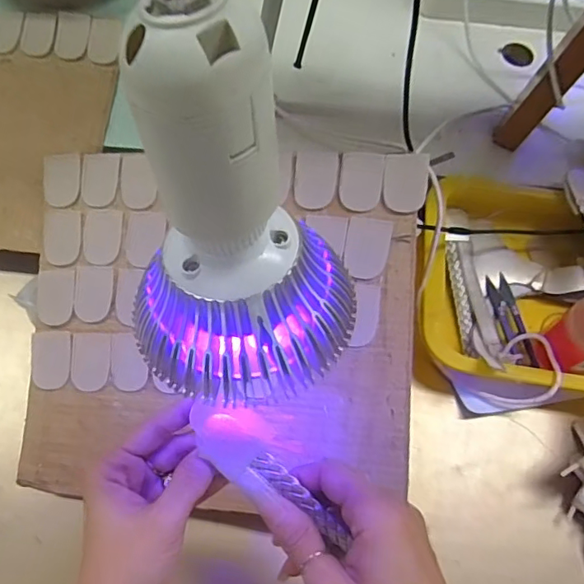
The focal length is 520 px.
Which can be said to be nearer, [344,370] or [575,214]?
[344,370]

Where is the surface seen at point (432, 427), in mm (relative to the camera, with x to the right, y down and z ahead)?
(119, 119, 453)

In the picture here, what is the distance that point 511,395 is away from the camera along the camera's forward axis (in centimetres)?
45.9

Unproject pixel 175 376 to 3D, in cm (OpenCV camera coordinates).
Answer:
(-4.8, 3.5, 20.4)

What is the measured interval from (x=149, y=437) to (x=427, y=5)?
556mm

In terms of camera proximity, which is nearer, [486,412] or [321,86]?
[486,412]

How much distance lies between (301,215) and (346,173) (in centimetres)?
4.7

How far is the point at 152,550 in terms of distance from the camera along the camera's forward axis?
239 mm

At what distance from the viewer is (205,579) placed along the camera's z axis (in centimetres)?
37.1

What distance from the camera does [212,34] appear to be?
0.393 ft

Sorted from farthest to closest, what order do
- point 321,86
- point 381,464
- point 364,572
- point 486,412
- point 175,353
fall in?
point 321,86 → point 486,412 → point 381,464 → point 364,572 → point 175,353

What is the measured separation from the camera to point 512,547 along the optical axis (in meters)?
0.424

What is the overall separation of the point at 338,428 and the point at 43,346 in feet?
0.817

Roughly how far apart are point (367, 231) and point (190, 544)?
0.281 meters

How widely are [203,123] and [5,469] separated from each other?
1.241 feet

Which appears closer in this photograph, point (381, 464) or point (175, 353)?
point (175, 353)

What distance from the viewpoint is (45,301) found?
1.372 feet

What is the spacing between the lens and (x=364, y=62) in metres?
0.592

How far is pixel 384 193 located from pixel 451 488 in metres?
0.247

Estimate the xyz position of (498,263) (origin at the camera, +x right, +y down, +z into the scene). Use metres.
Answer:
(0.194, -0.023, 0.530)

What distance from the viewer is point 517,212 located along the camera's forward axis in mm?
539

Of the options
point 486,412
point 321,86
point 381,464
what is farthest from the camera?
point 321,86

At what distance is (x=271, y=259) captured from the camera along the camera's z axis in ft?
0.580
